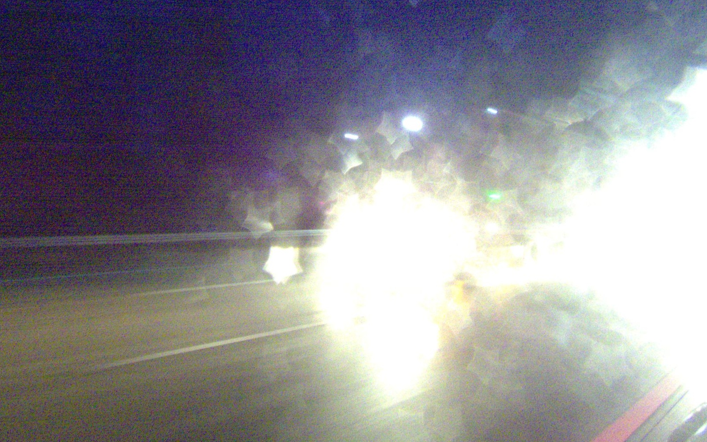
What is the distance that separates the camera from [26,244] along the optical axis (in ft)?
43.3

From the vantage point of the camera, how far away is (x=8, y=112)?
37.6 m

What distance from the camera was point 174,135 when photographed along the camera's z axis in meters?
53.0

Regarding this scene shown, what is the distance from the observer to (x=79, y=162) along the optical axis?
4521 cm

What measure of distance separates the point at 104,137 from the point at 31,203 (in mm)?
19651

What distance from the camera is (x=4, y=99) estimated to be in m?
37.3

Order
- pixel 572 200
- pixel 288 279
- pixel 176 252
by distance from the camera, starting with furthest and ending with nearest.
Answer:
pixel 176 252 → pixel 572 200 → pixel 288 279

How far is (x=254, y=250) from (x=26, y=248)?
300 inches

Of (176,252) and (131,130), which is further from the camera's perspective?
(131,130)

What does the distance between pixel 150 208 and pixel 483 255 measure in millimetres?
60583

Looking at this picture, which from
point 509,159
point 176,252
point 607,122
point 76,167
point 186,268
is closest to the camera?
point 509,159

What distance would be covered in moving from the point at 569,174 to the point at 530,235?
287 cm

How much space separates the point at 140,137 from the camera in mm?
48590

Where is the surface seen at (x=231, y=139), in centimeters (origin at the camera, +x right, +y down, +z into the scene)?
(-1278, -817, 4504)

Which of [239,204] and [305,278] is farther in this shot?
[239,204]

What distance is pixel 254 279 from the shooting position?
9993 mm

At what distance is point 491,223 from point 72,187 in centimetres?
4727

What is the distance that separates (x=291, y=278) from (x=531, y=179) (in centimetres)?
668

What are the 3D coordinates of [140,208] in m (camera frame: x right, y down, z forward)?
(-30.53, -1.69, 61.29)

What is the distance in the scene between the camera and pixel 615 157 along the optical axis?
51.4 ft

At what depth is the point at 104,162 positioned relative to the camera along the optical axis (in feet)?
155

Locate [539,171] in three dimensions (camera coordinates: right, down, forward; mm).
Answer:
(4972, -1281, 11800)

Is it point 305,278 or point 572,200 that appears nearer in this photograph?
point 305,278
